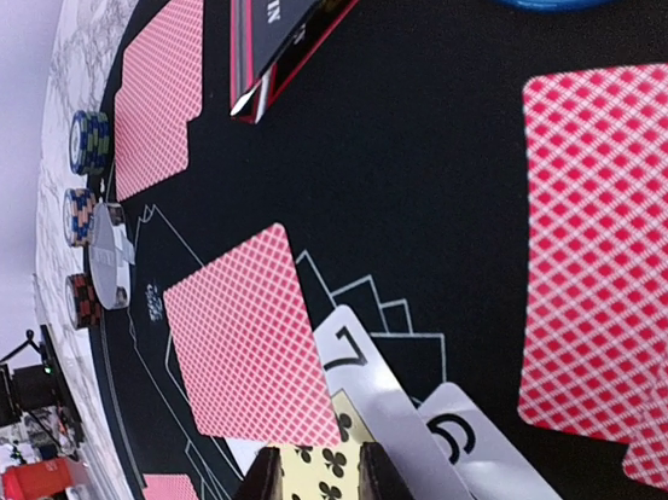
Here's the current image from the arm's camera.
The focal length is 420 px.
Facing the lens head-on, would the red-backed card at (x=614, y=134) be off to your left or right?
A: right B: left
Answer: B
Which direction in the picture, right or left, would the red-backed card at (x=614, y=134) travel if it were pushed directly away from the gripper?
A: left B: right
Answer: B
